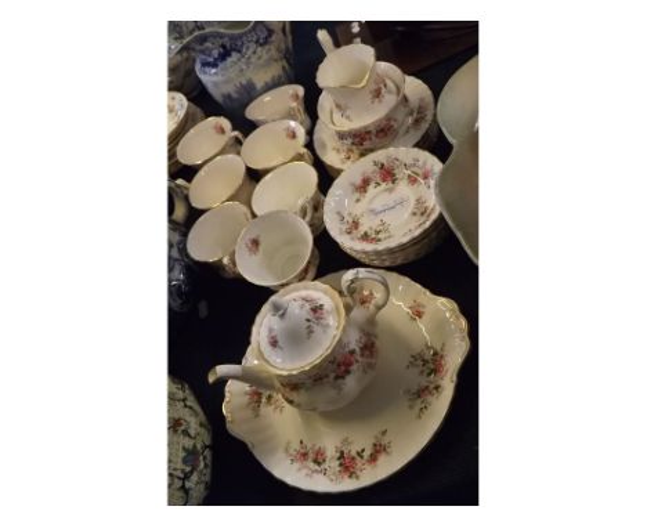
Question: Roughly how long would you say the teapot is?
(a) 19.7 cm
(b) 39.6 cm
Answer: a

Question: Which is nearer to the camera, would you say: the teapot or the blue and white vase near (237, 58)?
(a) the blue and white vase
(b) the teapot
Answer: b

